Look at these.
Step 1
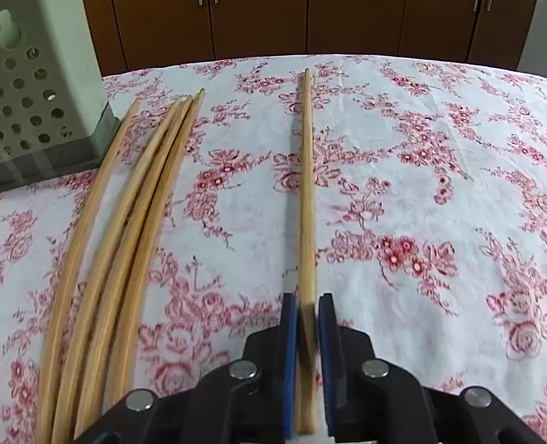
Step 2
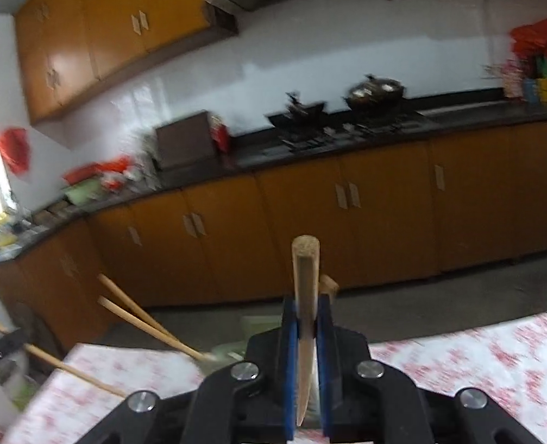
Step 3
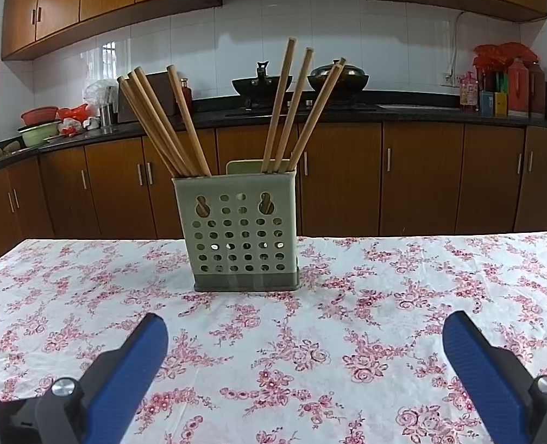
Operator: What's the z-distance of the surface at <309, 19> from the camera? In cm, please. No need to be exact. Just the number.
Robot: 173
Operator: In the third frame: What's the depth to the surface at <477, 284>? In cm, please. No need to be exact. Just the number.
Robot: 36
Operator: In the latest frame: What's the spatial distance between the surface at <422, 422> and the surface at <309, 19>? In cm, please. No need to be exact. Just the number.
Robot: 206
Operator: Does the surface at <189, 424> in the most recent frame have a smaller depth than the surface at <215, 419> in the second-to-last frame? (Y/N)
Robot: N
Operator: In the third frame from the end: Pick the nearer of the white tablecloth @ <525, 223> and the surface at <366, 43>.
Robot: white tablecloth @ <525, 223>
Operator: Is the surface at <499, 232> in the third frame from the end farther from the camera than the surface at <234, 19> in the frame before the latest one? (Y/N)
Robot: N
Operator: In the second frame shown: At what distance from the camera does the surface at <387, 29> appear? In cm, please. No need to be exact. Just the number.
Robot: 157
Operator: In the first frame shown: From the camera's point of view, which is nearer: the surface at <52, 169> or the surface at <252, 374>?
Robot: surface at <252, 374>
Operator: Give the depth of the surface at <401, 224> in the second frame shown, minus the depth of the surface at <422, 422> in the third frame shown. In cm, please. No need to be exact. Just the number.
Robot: 121
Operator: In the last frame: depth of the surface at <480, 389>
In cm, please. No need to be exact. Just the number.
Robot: 7
